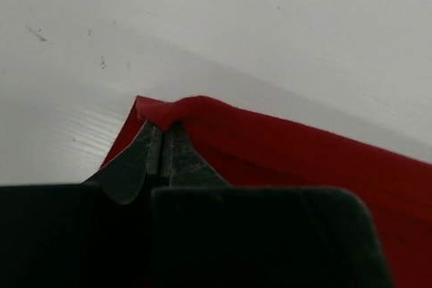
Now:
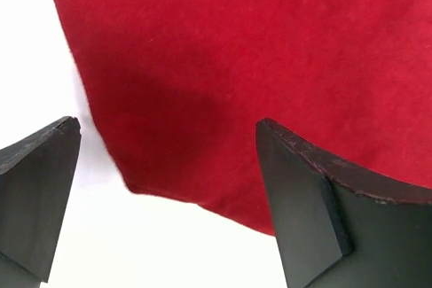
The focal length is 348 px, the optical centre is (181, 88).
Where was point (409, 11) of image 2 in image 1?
out of view
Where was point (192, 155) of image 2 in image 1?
out of view
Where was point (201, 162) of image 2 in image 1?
out of view
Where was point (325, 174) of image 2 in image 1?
on the gripper
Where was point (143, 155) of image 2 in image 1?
out of view
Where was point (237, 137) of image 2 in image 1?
out of view
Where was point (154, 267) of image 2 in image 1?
out of view
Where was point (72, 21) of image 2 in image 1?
out of view
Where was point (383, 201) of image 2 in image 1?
on the gripper
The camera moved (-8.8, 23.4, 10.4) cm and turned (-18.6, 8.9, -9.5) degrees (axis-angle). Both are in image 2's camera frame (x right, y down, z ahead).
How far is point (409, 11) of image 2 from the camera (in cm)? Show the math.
Match in image 1: out of view, so can't triangulate
Estimated depth ≈ 18.5 cm
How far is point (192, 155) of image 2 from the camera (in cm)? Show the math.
Match in image 1: out of view, so can't triangulate
Estimated depth ≈ 17.3 cm
